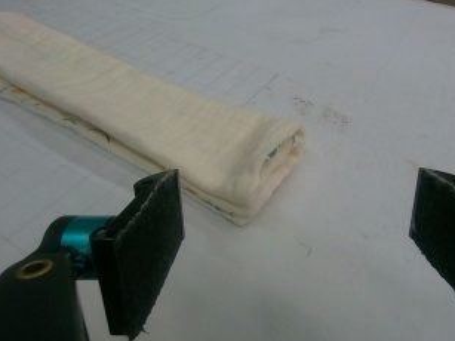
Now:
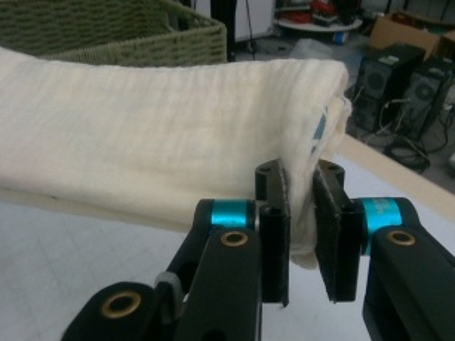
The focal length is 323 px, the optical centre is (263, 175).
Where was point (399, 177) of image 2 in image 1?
out of view
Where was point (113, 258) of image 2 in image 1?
[75, 23]
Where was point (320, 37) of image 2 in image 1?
out of view
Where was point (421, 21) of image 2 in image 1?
out of view
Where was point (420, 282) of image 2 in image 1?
on the gripper
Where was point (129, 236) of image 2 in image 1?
[83, 13]
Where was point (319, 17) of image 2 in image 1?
out of view
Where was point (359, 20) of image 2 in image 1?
out of view
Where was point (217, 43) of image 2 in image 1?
out of view
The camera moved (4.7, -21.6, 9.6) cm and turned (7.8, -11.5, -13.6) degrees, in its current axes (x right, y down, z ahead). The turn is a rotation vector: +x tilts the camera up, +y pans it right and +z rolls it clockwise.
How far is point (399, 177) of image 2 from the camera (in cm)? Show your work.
In image 1: out of view, so can't triangulate
Depth ≈ 42.1 cm
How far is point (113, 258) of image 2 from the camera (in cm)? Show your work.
In image 1: (75, 23)
Lens distortion: small
Corrected for the turn = (75, 23) rotated by (-7.8, 11.5, 13.6) degrees = (190, 56)
Disparity in y = 56 - 258 = -202 px
Pixels from centre = 56 - 175 = -119 px
Depth = (focal length × move down - pixels from centre × move ahead) / disparity = (323 × (-21.6) - (-119) × 9.6) / (-202) = (-6976.8 - (-1142.4)) / (-202) = -5834.4 / (-202) = 28.9 cm
